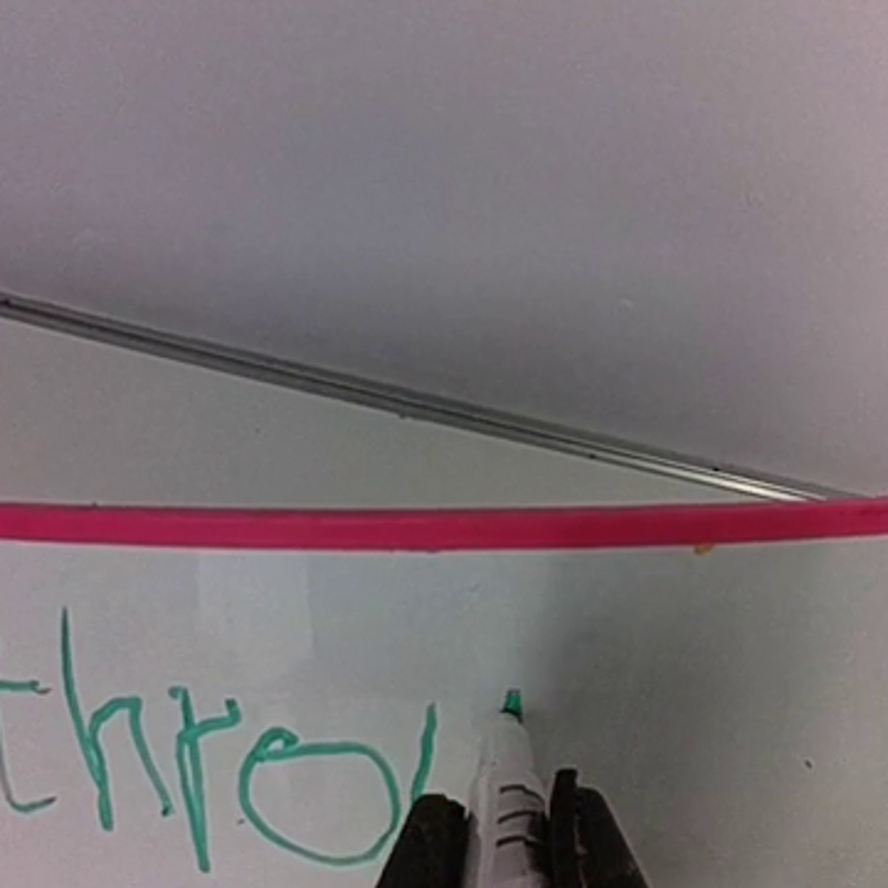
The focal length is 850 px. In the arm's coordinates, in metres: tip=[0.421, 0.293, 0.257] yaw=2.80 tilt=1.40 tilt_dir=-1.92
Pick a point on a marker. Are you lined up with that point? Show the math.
Marker: pixel (501, 807)
Where the gripper would land if lowered straight down: (521, 828)
Gap right in the image ~ -0.002 m
Gap up in the image ~ -0.001 m
Image right, in the arm's axes = (cos(yaw), sin(yaw)) = (cos(2.80), sin(2.80)) = (-0.942, 0.335)
Image up, in the arm's axes = (-sin(yaw), cos(yaw)) = (-0.335, -0.942)
Move = gap right * image right + gap up * image up = -0.002 * (-0.942, 0.335) + (-0.001) * (-0.335, -0.942) = (0.002, 0.000) m
New position = tip + move = (0.421, 0.293) + (0.002, 0.000) = (0.423, 0.293) m
Distance to move = sqrt(0.002**2 + 0.000**2) = 0.002 m
Lined up (within 0.02 m)? 0.002 < 0.02, so yes
